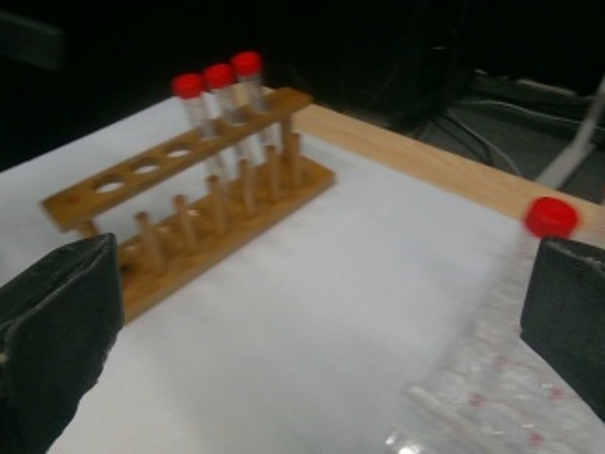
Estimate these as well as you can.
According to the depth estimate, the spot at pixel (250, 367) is 27.2 cm from the camera.
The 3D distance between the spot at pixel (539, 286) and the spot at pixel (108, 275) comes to 8.5 cm.
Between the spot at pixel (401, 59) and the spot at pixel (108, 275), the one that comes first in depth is the spot at pixel (108, 275).
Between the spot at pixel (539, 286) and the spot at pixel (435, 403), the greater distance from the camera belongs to the spot at pixel (435, 403).
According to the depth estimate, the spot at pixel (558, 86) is 189.3 cm from the camera.
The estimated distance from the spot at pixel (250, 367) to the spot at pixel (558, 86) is 213.1 cm.
